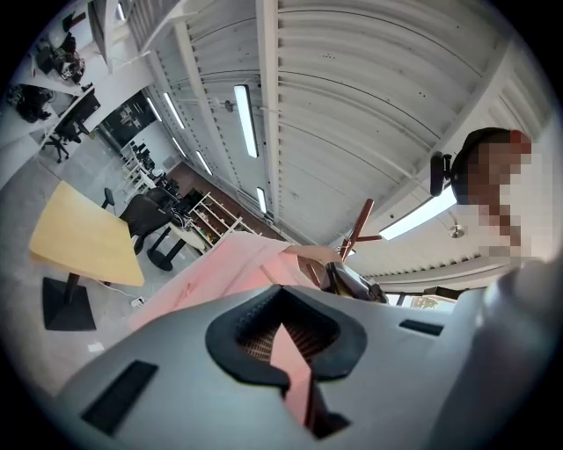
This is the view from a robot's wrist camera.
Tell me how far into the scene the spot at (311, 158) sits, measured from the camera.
193.4 centimeters
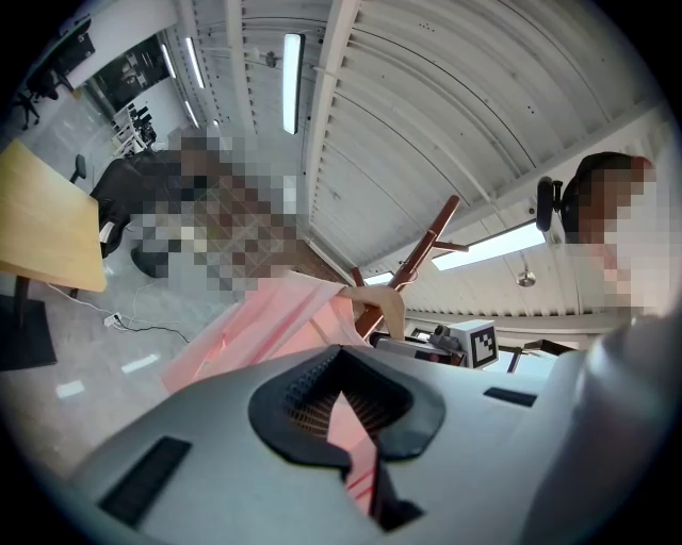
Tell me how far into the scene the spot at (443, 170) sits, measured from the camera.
121.9 centimeters
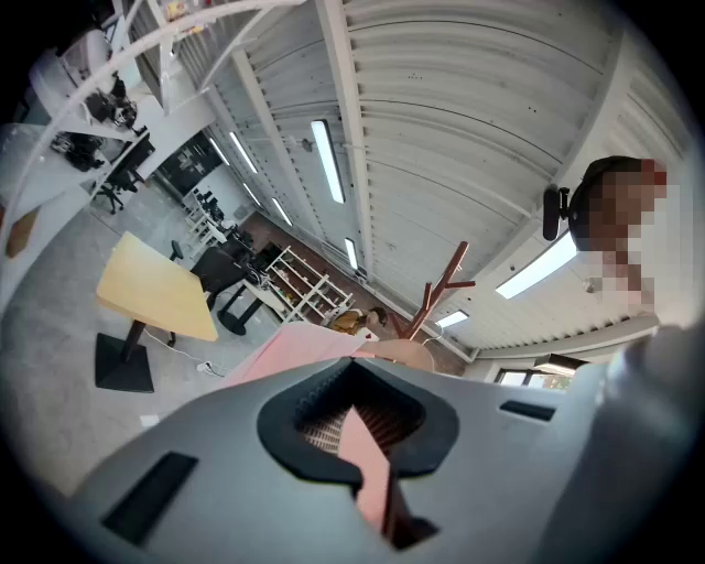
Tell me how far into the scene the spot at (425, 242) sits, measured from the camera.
241.3 centimeters
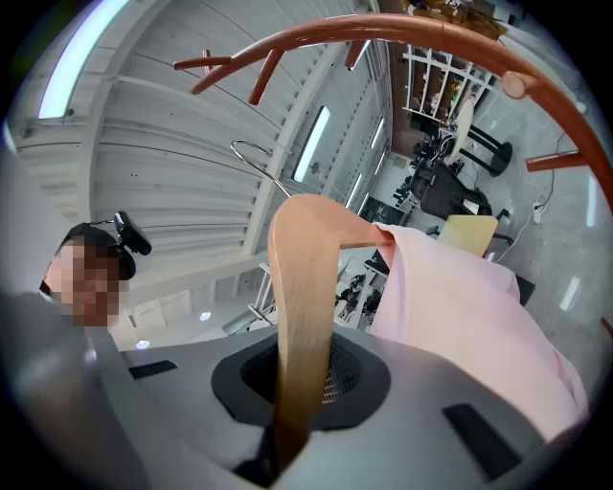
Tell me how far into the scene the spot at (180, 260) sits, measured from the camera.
144.1 centimeters
